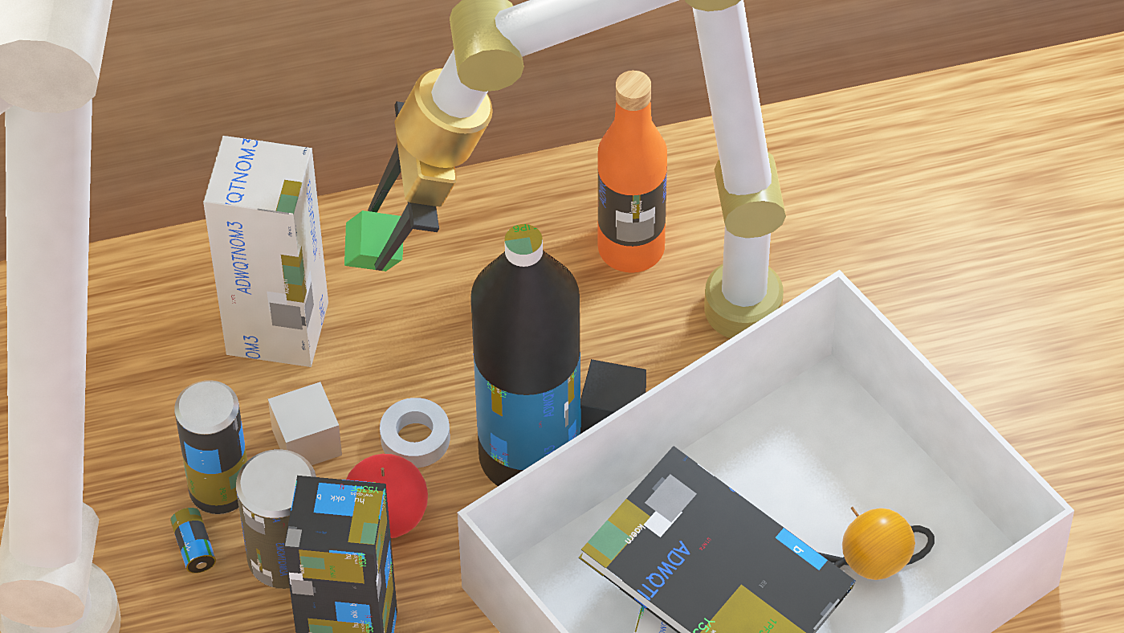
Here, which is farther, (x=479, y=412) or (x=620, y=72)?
(x=620, y=72)

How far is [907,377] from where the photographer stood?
3045mm

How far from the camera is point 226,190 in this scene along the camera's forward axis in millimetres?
2981

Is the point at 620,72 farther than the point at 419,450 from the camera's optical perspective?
Yes

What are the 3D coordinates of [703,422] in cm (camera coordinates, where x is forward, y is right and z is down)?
(308.7, 12.1, 9.1)

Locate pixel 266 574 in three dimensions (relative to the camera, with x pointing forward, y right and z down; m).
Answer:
(3.007, -0.247, 0.215)

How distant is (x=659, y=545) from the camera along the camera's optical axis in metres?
2.940

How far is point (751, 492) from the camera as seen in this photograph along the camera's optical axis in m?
3.072

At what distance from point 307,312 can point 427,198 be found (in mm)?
226

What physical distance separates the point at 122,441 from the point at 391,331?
256 millimetres

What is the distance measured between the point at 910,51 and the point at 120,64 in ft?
2.526

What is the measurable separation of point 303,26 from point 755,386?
51.3 cm

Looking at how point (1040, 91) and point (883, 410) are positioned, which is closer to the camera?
point (883, 410)

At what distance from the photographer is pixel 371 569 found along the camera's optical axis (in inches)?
111.25

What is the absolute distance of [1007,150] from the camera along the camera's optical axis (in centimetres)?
328.2

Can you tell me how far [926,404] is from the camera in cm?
304.1

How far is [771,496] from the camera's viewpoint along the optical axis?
3069mm
